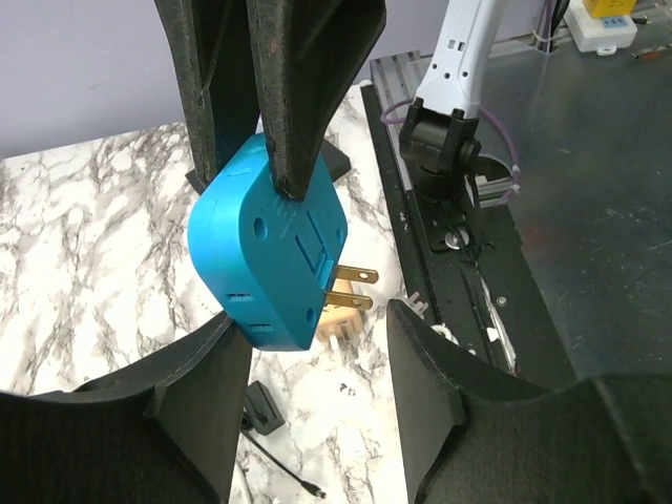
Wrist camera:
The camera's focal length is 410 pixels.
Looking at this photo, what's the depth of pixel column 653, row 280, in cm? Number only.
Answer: 47.4
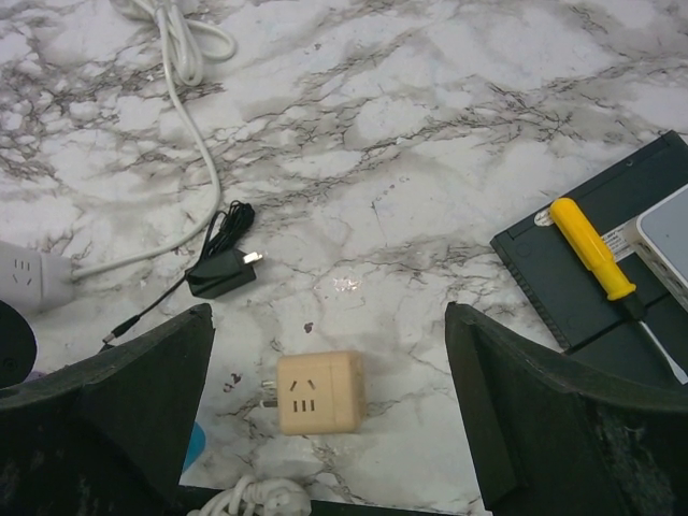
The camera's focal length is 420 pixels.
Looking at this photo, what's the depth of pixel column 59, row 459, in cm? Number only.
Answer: 7.3
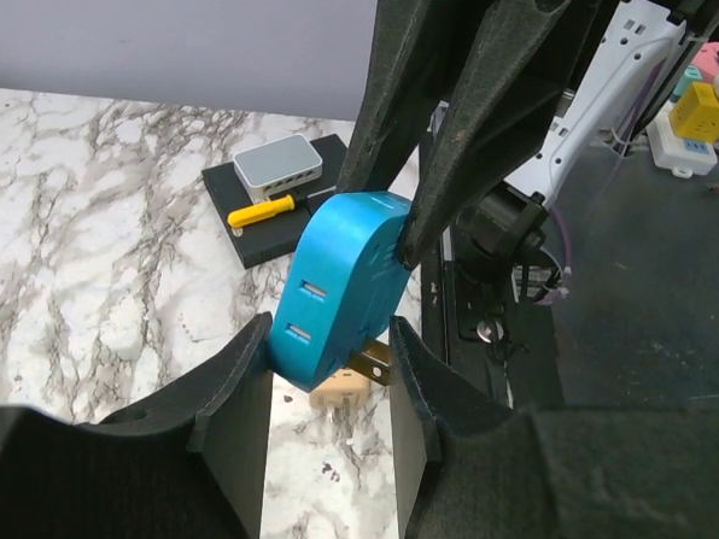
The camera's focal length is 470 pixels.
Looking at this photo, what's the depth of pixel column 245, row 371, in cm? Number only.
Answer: 9.8
